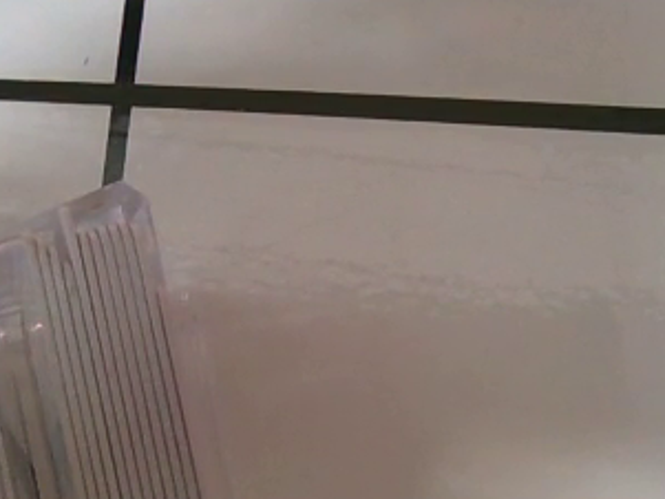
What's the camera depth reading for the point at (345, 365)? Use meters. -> 0.143 m.
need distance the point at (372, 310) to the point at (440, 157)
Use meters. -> 0.027 m.
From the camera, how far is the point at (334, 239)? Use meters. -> 0.147 m.
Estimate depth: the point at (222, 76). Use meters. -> 0.155 m.
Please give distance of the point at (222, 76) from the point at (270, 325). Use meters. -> 0.044 m.
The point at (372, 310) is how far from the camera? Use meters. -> 0.144 m.
